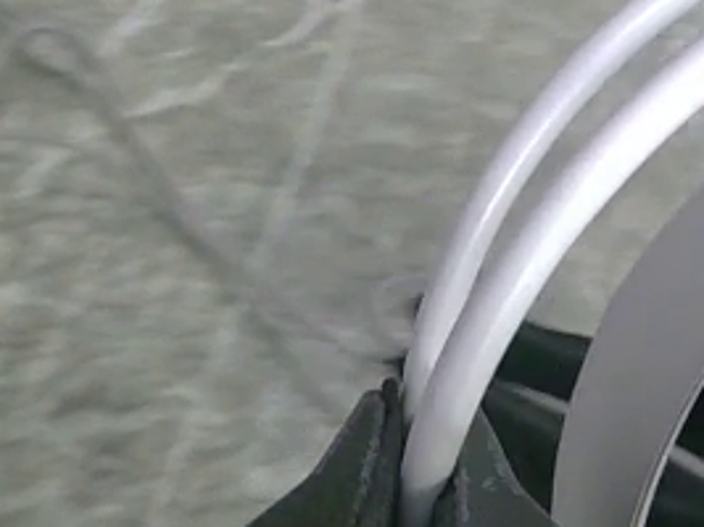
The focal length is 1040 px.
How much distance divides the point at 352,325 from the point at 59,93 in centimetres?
18.6

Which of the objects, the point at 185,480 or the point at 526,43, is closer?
the point at 185,480

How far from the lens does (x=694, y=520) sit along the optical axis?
27.9 centimetres

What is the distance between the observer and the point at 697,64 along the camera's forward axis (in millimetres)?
108

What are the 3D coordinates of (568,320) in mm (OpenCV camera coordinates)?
(139, 36, 650)

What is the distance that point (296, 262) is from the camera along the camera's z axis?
515 mm

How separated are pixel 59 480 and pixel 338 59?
0.239 metres

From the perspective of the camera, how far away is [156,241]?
467 millimetres

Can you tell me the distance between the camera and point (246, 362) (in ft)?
1.637

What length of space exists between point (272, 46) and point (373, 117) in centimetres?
6.9

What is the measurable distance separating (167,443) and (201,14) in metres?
0.193

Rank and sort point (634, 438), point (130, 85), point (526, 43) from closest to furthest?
point (634, 438) < point (130, 85) < point (526, 43)

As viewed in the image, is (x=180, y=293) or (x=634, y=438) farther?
(x=180, y=293)

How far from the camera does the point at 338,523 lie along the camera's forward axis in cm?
9.3

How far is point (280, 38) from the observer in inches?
19.80

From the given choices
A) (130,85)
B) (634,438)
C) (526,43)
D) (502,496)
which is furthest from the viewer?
(526,43)

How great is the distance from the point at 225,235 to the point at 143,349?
6.4 cm

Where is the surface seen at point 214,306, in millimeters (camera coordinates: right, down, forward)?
(-62, 20, 487)

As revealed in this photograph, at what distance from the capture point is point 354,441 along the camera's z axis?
116mm

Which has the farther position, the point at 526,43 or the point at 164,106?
the point at 526,43

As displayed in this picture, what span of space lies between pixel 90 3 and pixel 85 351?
14.5 centimetres

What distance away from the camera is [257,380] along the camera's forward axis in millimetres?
504

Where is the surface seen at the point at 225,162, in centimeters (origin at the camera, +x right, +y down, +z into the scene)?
(-5.7, -4.6, 48.7)
